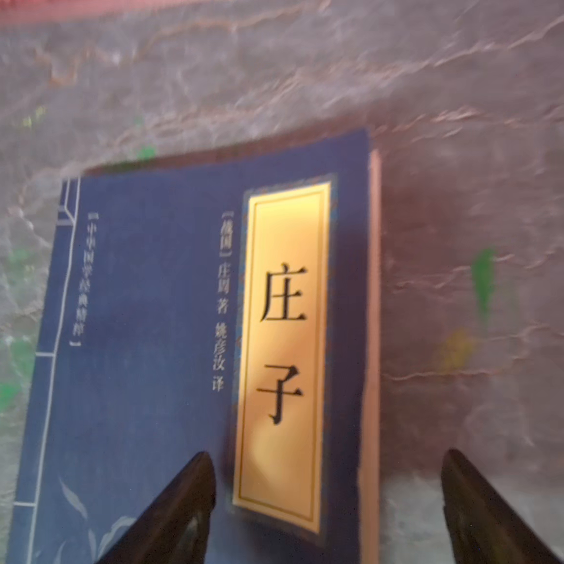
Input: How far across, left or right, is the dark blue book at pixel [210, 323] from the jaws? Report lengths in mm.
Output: 41 mm to the left
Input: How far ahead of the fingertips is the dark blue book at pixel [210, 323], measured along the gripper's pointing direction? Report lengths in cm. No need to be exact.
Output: 3 cm
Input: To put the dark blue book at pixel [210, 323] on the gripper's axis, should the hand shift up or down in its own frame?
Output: up
